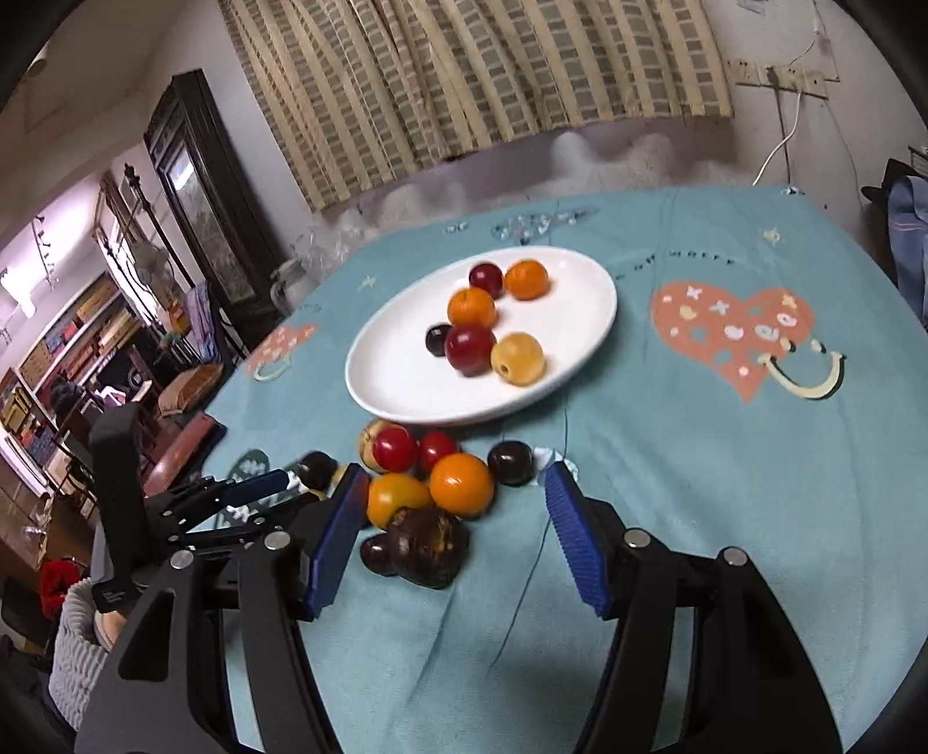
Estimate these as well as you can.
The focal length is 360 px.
If the big orange located at x=471, y=307 and the dark wrinkled fruit located at x=510, y=461 were lined up directly in front of the lens without changing how far each is from it, which would be at least partly hidden, the big orange located at x=471, y=307 or the dark wrinkled fruit located at x=510, y=461? the big orange
Does the big orange located at x=471, y=307 miss out on being the more distant of it and the dark wrinkled fruit located at x=510, y=461 from the lens? no
A horizontal line sweeps up the photo from the bottom edge. Which of the big orange located at x=471, y=307 or the dark wrinkled fruit located at x=510, y=461 does it touch first? the dark wrinkled fruit
